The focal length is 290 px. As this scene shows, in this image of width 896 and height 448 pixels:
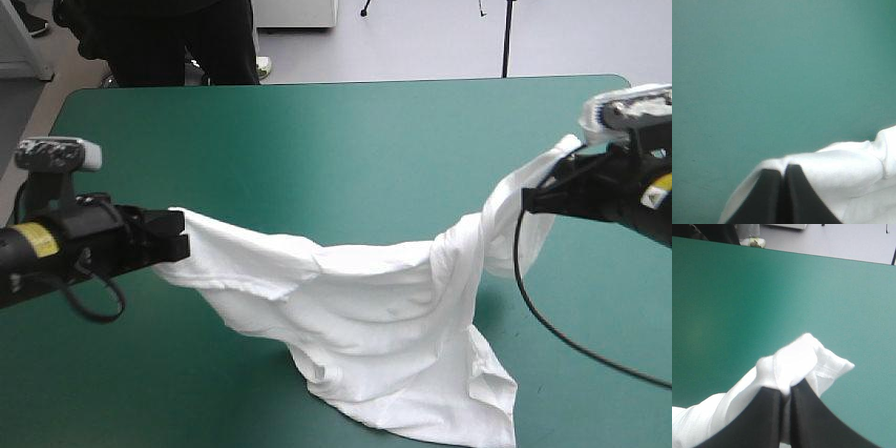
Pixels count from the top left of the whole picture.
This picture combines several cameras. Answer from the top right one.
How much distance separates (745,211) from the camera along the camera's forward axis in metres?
0.08

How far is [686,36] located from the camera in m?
0.53

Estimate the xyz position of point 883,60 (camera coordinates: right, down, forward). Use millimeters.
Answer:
(219, -113, 653)

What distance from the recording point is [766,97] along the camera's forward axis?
0.52 m

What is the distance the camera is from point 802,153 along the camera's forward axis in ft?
1.60

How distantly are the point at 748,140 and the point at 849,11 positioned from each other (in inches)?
16.52

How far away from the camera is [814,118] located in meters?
0.53

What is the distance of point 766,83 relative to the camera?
53.0 cm

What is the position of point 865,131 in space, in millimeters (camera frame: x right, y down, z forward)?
(151, 35, 549)

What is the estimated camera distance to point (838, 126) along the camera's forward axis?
1.755 feet

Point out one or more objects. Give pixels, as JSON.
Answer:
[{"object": "T-shirt", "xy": [892, 182]}]

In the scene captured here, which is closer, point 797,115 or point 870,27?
point 797,115

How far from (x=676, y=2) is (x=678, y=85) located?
18.2 centimetres

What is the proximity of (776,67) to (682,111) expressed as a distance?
0.19m

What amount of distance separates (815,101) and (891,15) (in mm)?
357

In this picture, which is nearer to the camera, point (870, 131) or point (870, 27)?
point (870, 131)

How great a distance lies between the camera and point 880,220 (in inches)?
17.54
